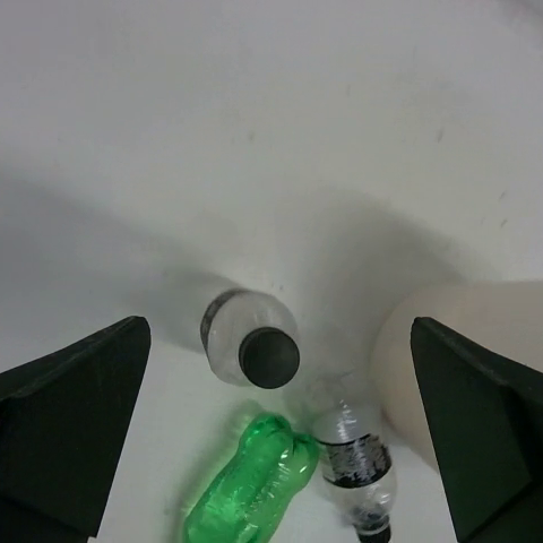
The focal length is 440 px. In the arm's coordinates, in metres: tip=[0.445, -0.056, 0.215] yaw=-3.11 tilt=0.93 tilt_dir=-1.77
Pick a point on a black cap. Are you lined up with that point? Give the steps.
Black cap: pixel (253, 345)
Spot straight below the gripper: (225, 306)
Error right in the image ~ 0.007 m
Error up in the image ~ -0.018 m
Image right, in the arm's axes = (cos(yaw), sin(yaw)) = (cos(-3.11), sin(-3.11)) = (-1.000, -0.032)
Image up, in the arm's axes = (-sin(yaw), cos(yaw)) = (0.032, -1.000)
Move = error right * image right + error up * image up = 0.007 * (-1.000, -0.032) + (-0.018) * (0.032, -1.000) = (-0.008, 0.018) m
New position = tip + move = (0.445, -0.056) + (-0.008, 0.018) = (0.437, -0.038) m
Distance to move = sqrt((-0.008)**2 + 0.018**2) = 0.01970 m
Lined up (within 0.02 m)? 0.01970 < 0.02, so yes
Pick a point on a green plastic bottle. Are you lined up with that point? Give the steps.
Green plastic bottle: pixel (248, 492)
Spot straight below the gripper: (225, 306)
Error right in the image ~ 0.021 m
Error up in the image ~ -0.139 m
Image right, in the arm's axes = (cos(yaw), sin(yaw)) = (cos(-3.11), sin(-3.11)) = (-1.000, -0.032)
Image up, in the arm's axes = (-sin(yaw), cos(yaw)) = (0.032, -1.000)
Move = error right * image right + error up * image up = 0.021 * (-1.000, -0.032) + (-0.139) * (0.032, -1.000) = (-0.025, 0.138) m
New position = tip + move = (0.445, -0.056) + (-0.025, 0.138) = (0.420, 0.082) m
Distance to move = sqrt((-0.025)**2 + 0.138**2) = 0.140 m
Lined up (within 0.02 m)? 0.140 >= 0.02, so no
